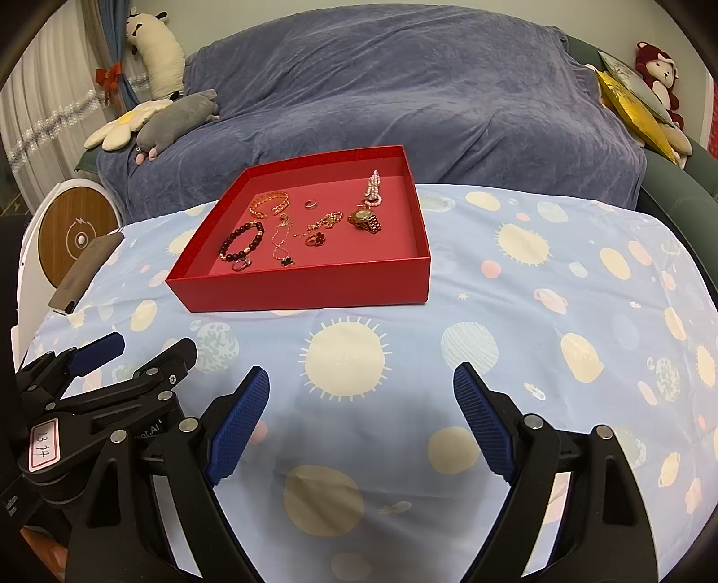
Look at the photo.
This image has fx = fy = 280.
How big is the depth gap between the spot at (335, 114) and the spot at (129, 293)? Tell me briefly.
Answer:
Something like 40.9 centimeters.
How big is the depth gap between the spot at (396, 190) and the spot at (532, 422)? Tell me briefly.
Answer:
Something like 28.5 centimeters.
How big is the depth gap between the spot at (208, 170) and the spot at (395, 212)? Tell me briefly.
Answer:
Something like 46.0 centimeters.
